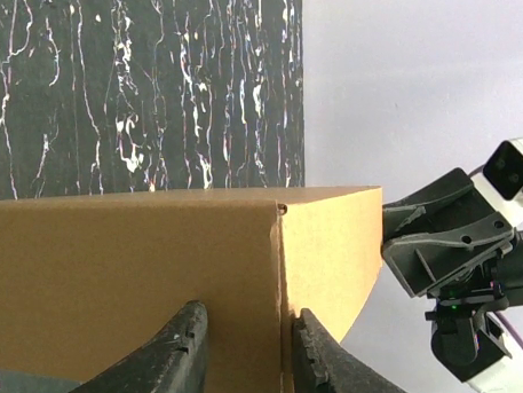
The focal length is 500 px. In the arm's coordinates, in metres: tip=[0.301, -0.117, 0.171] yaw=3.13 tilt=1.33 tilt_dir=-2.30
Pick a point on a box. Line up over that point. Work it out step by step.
Box: at (34, 285)
Spot straight below the gripper: (111, 296)
Error right in the picture ≈ -0.004 m
Error up in the picture ≈ 0.003 m
Picture right, in the arm's axes = (cos(yaw), sin(yaw)) = (cos(3.13), sin(3.13)) = (-1.000, 0.012)
Picture up, in the arm's axes = (-sin(yaw), cos(yaw)) = (-0.012, -1.000)
Move = error right × picture right + error up × picture up = -0.004 × (-1.000, 0.012) + 0.003 × (-0.012, -1.000) = (0.004, -0.003) m
Goal = tip + move = (0.301, -0.117) + (0.004, -0.003) = (0.305, -0.120) m
Length of the move = √(0.004² + (-0.003)²) = 0.005 m
Lined up before moving (within 0.02 m)? 0.005 < 0.02, so yes
